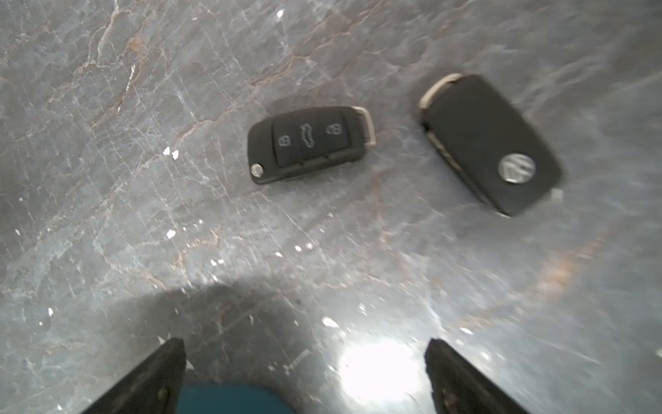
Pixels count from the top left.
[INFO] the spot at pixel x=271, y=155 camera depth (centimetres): 13.4
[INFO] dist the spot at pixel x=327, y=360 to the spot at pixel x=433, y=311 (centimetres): 7.0
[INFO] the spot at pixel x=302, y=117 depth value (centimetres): 13.1
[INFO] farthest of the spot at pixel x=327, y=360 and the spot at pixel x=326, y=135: spot at pixel x=327, y=360
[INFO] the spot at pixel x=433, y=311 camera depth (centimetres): 14.7
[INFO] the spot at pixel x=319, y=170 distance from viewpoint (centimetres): 13.6
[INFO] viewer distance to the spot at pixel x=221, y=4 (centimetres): 15.1
